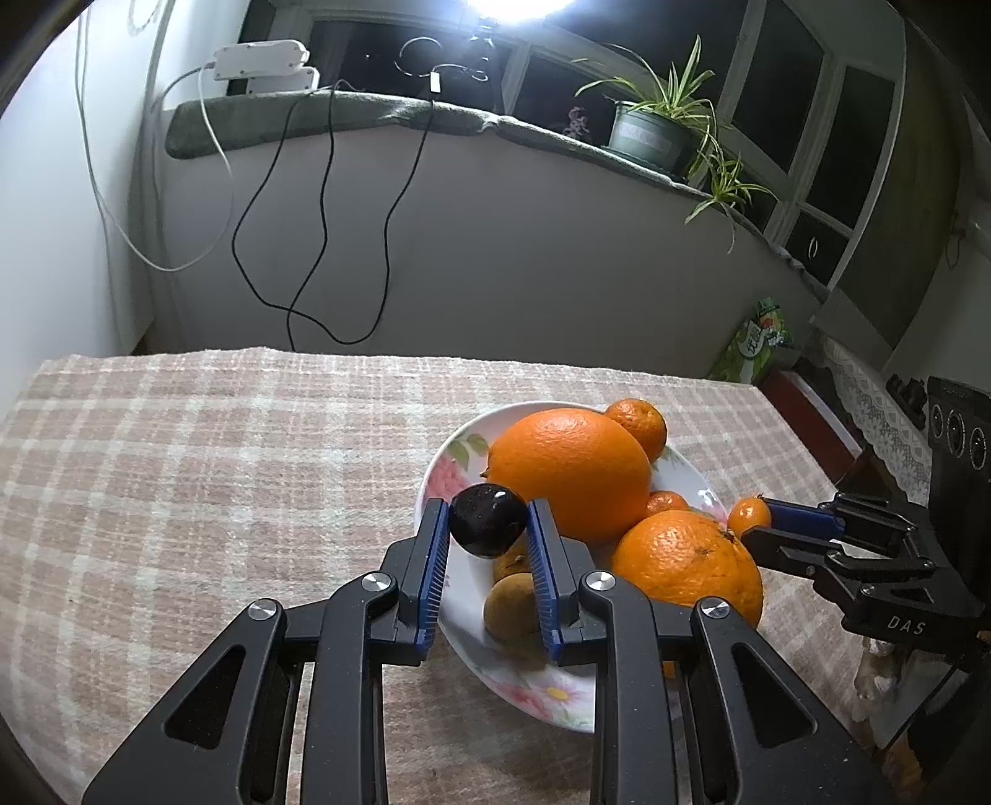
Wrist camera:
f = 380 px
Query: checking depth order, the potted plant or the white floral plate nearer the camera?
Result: the white floral plate
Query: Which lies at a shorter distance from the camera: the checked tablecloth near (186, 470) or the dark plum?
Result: the dark plum
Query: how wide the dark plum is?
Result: about 2.4 cm
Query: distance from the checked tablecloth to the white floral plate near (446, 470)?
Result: about 14.4 cm
